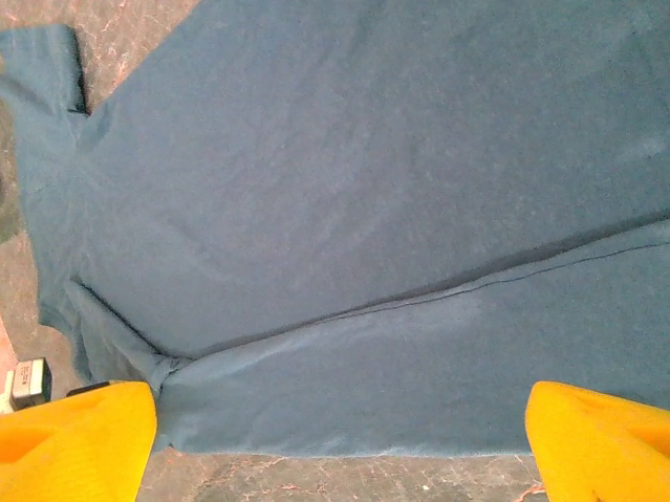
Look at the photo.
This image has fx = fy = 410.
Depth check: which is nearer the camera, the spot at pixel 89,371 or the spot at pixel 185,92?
the spot at pixel 185,92

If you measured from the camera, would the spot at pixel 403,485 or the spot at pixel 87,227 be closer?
the spot at pixel 403,485

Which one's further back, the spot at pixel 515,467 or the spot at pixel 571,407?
the spot at pixel 515,467

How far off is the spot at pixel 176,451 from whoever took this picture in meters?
~0.443 m

